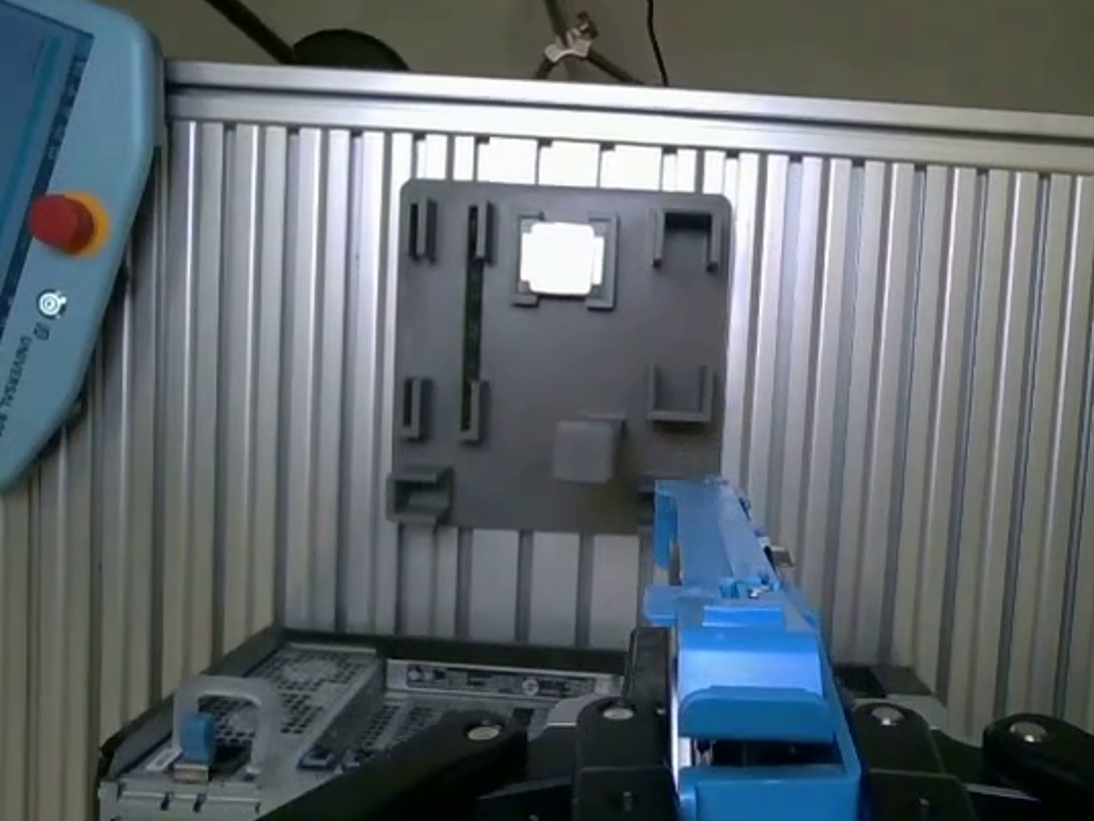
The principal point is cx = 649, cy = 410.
> I need the 3D location of the small square silver chip in the camera's coordinate frame (x right, y down, z forward). What is it in centimeters?
(-5.4, -9.0, 48.9)
> Where is the pendant located with respect to the camera? Answer as x, y, z in centimeters, with axes x right, y down, z forward.
(-34.5, -6.6, 46.6)
